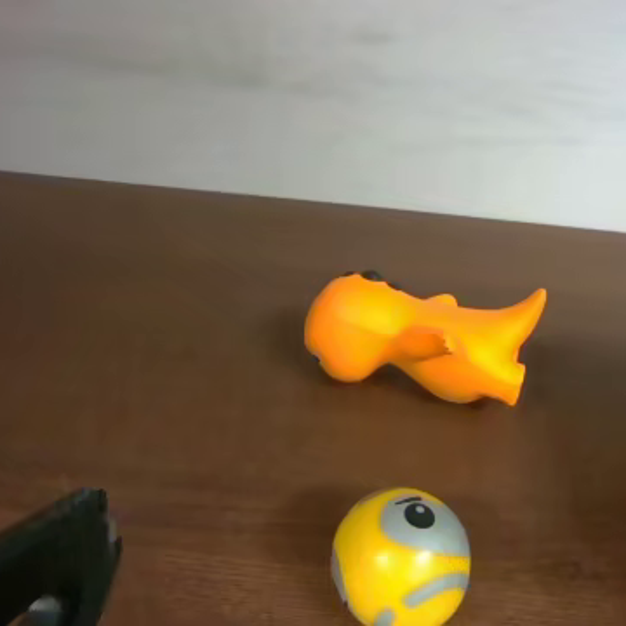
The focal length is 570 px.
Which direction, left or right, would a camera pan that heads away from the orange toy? left
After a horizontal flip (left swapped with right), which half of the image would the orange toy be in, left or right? left
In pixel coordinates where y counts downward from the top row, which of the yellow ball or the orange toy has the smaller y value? the orange toy
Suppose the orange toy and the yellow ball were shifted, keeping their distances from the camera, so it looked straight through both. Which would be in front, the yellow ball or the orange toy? the yellow ball
